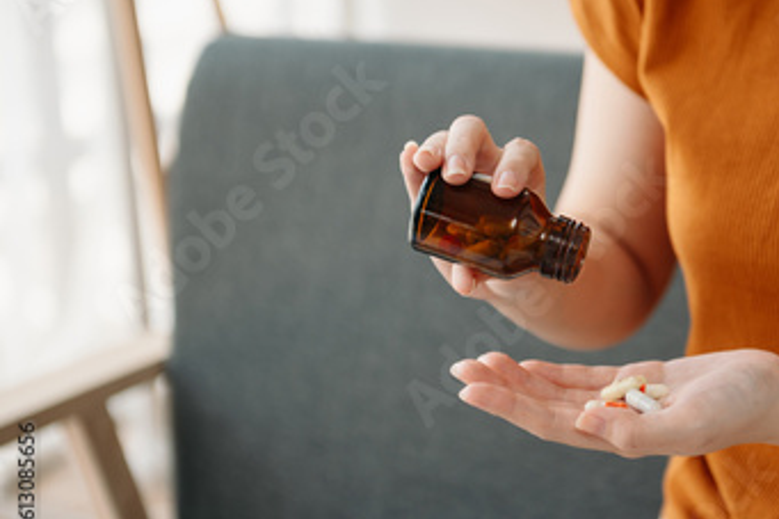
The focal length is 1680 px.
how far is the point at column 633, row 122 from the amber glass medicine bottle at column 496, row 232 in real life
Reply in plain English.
The real-world distance between the amber glass medicine bottle at column 496, row 232 and the point at column 633, row 122 is approximately 0.234 m.
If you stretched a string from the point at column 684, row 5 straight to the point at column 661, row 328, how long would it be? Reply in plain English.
The point at column 684, row 5 and the point at column 661, row 328 sit about 0.314 m from each other.
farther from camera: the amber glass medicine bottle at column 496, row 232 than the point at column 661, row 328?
No.
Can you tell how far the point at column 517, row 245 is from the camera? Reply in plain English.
From the viewpoint of this photo, the point at column 517, row 245 is 0.837 m away.
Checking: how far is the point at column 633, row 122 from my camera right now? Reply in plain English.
The distance from the camera to the point at column 633, row 122 is 1.038 m.
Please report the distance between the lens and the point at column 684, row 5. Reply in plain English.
The camera sees the point at column 684, row 5 at a depth of 0.982 m.
